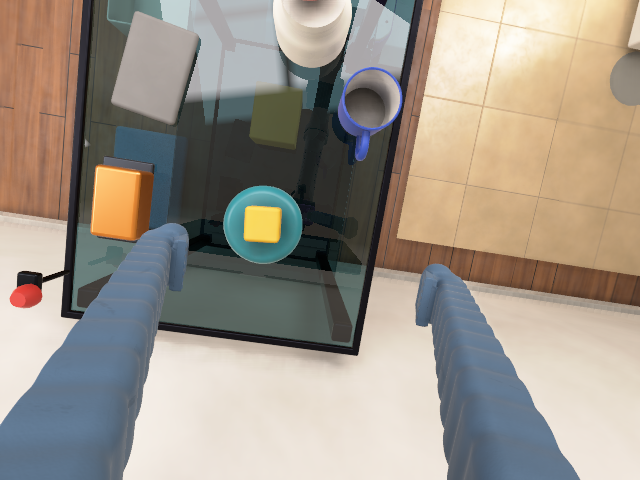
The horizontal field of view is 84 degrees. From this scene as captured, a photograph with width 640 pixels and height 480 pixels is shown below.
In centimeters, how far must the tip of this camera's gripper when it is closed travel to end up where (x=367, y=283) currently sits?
27.2

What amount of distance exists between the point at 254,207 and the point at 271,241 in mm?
48

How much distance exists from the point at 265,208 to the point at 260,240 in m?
0.041

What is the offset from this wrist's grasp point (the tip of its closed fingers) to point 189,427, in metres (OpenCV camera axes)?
(-0.132, 0.181, 0.094)

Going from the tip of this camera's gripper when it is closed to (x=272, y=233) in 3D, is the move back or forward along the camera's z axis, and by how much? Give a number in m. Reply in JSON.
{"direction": "forward", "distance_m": 0.152}

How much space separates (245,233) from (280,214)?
1.98 inches

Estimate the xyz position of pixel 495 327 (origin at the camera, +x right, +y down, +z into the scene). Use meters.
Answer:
(0.468, 0.233, 0.955)

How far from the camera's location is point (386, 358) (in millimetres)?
654

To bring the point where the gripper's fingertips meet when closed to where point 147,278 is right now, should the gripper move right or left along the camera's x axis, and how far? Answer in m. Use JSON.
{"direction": "left", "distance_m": 0.068}

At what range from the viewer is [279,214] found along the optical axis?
45.4 cm

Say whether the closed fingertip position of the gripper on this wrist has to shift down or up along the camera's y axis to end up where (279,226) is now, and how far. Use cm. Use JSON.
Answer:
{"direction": "up", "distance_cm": 4.4}

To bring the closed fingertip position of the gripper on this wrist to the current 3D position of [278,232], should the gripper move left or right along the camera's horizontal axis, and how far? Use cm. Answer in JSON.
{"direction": "left", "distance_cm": 4.0}

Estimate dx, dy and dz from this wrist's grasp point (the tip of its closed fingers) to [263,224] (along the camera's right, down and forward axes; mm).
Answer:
(-59, -46, 150)

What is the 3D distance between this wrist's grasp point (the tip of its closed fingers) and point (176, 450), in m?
0.235

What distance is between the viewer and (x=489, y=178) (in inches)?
55.37

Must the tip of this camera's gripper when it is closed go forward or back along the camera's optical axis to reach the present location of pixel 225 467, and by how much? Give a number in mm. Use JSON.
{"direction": "forward", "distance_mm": 47}

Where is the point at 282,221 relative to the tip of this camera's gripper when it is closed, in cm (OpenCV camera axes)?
(-3.9, -5.2, 19.1)

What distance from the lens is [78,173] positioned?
513mm

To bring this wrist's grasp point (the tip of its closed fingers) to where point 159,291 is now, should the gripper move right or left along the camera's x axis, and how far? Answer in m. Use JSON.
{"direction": "left", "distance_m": 0.063}

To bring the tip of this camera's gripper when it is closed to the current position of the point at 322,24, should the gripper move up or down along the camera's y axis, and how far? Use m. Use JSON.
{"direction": "up", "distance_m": 0.275}
